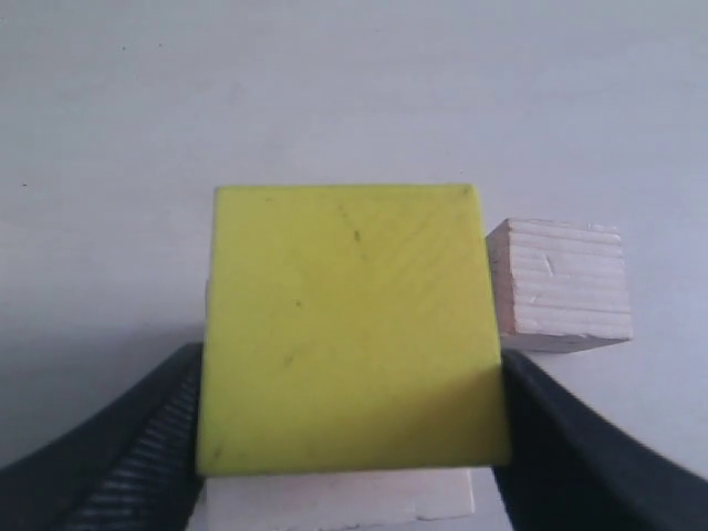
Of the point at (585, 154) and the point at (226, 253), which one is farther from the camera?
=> the point at (585, 154)
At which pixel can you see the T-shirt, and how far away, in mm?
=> I can't see the T-shirt here.
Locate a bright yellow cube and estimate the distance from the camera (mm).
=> (347, 325), 100 millimetres
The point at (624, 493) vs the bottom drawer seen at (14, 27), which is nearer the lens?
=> I don't see any bottom drawer in this image.
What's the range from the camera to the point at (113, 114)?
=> 278 millimetres
